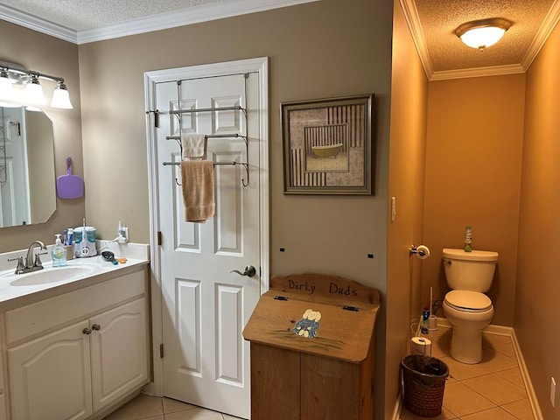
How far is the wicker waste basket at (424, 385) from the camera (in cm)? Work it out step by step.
Opposite edges: (424, 355), (424, 417)
Real size ≈ 38.4 cm
Size in pixels = 417 − 355 = 62 px
Focal length ≈ 380 px
Depth = focal length × real size ÷ size in pixels = 380 × 38.4 ÷ 62 = 235.4 cm
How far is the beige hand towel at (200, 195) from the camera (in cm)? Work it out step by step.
Opposite edges: (197, 160), (199, 222)
Real size ≈ 34.4 cm
Size in pixels = √((199 − 197)² + (222 − 160)²) = 62 px
Depth = focal length × real size ÷ size in pixels = 380 × 34.4 ÷ 62 = 210.8 cm
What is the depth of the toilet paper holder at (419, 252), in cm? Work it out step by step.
Opposite edges: (408, 251), (430, 251)
Real size ≈ 14.1 cm
Size in pixels = 430 − 408 = 22 px
Depth = focal length × real size ÷ size in pixels = 380 × 14.1 ÷ 22 = 243.5 cm
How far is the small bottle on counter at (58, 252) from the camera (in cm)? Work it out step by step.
Opposite edges: (57, 234), (60, 266)
Real size ≈ 19.9 cm
Size in pixels = √((60 − 57)² + (266 − 234)²) = 32 px
Depth = focal length × real size ÷ size in pixels = 380 × 19.9 ÷ 32 = 236.3 cm
